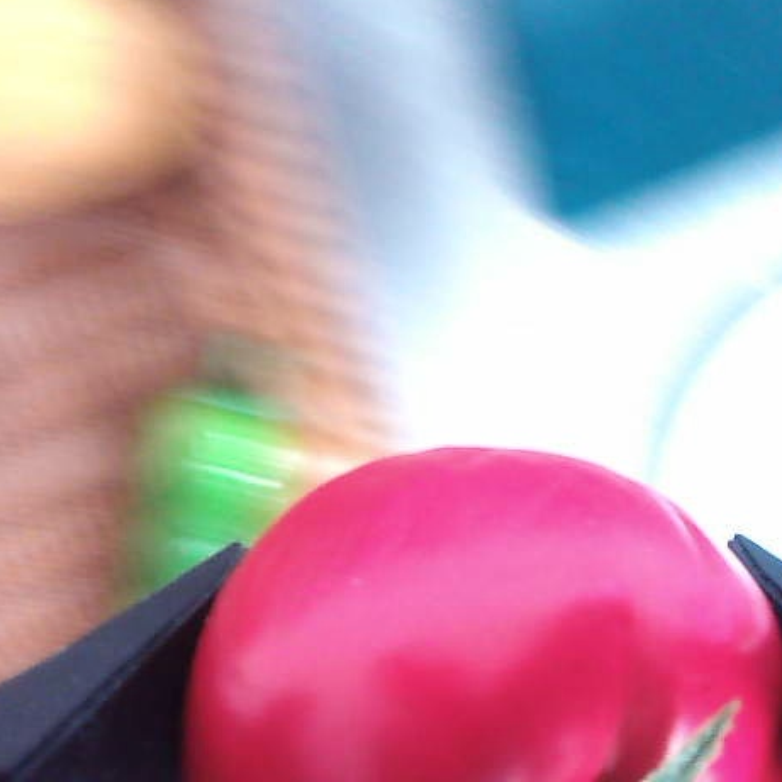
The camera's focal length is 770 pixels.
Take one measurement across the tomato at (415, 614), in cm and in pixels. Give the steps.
Physical size: about 6.7 cm
Opposite edges: (211, 614), (770, 614)
Size in the image = 770 - 211 = 559 px
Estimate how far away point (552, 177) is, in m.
0.271
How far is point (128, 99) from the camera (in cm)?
19.3
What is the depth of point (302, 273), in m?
0.199
